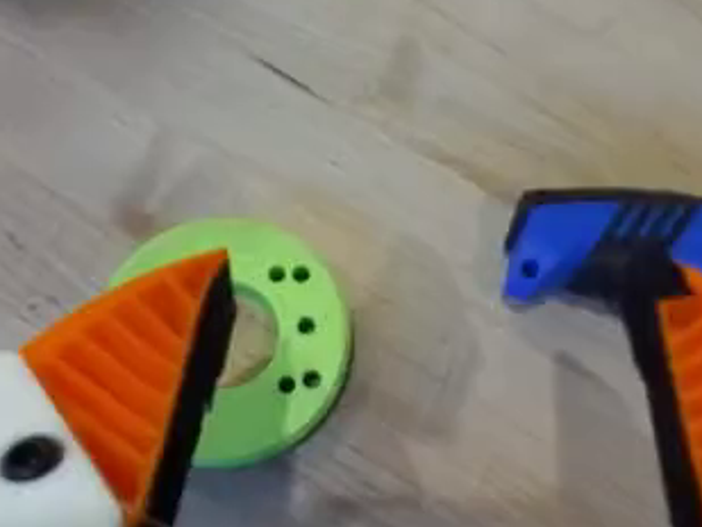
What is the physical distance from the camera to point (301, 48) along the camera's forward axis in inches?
13.78

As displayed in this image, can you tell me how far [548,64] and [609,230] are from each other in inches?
3.81

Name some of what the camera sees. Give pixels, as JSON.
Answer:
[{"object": "green ring", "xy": [255, 341]}]

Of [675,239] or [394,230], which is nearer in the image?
[675,239]

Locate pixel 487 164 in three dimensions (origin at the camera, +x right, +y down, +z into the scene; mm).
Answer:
(57, -41, 341)

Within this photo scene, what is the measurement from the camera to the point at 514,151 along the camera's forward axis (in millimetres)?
344

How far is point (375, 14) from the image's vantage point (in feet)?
1.172

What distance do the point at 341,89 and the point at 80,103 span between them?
104 mm

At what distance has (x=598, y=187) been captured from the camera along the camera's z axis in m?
0.342

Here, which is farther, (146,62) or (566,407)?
(146,62)

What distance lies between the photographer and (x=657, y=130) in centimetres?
35.2

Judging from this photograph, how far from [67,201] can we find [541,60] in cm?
20.5

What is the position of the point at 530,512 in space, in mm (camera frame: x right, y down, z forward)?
(66, 91, 304)

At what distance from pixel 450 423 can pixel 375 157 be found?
11.0 cm

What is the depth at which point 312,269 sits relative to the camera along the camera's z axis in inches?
11.92

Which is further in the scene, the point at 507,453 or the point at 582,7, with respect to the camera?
the point at 582,7

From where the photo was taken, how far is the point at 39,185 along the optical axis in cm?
32.5

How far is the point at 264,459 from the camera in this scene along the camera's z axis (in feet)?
0.995
